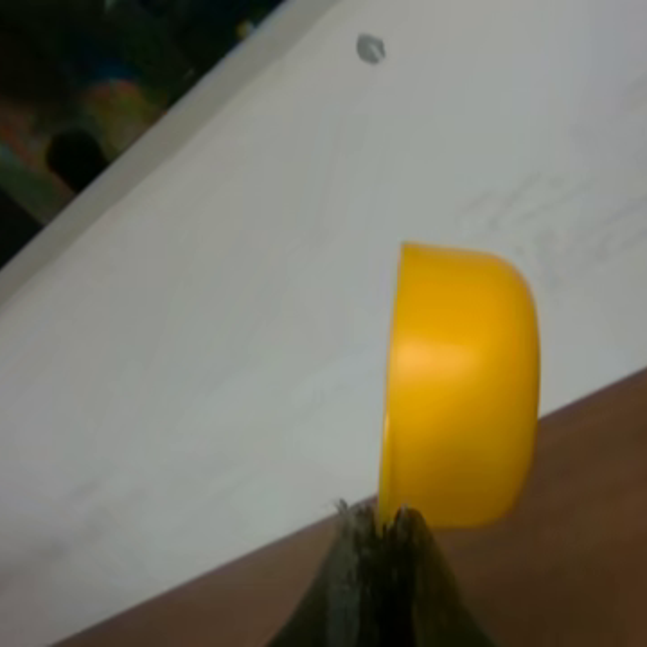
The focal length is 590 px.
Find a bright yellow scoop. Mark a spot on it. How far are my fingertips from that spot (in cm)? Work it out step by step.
Where the fingertips would meet: at (391, 537), depth ≈ 9.5 cm
Bright yellow scoop: at (462, 383), depth ≈ 10.6 cm
Ahead = object depth - fingertip depth = 10.6 - 9.5 = 1.1 cm
Right of the fingertips ≈ 1.3 cm
Down from the fingertips ≈ -2.4 cm
Straight-line distance = √(ahead² + right² + down²) = √(1.1² + 1.3² + (-2.4)²) = 2.9 cm
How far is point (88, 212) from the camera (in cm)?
47.1
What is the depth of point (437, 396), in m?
0.105
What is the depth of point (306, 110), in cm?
41.2
